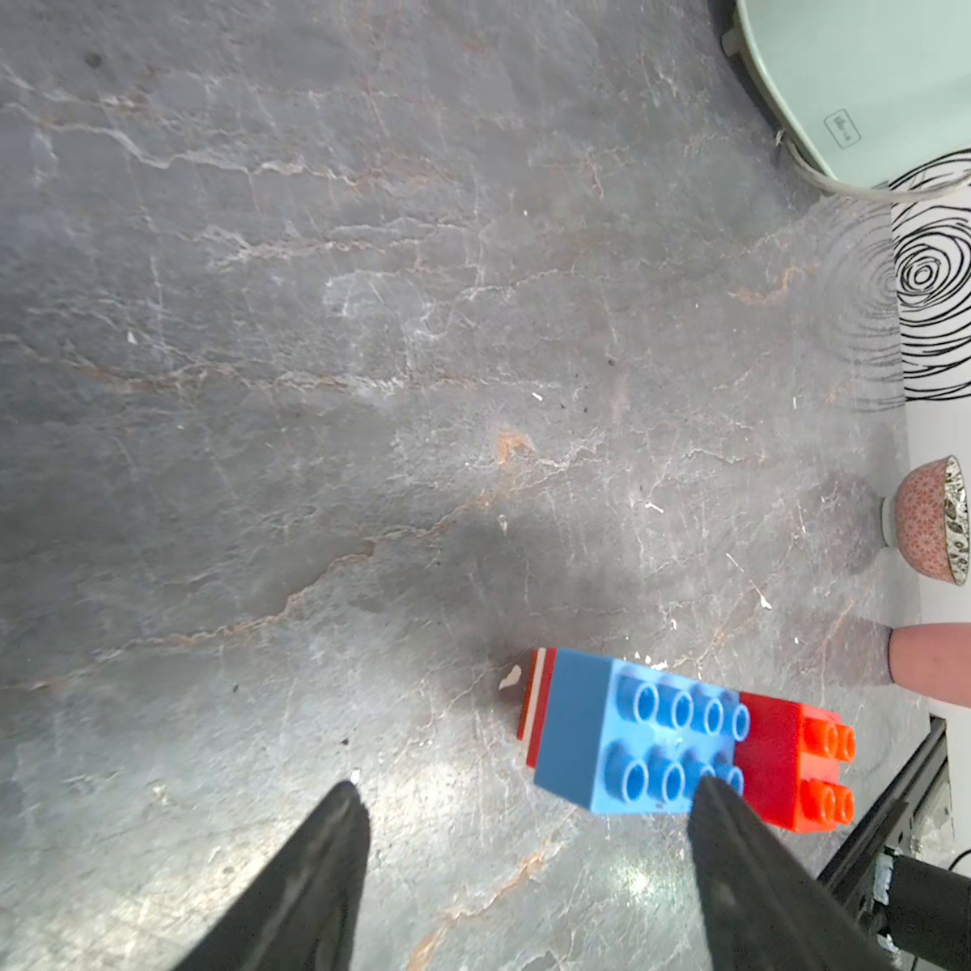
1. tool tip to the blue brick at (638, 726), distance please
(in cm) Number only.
4.5
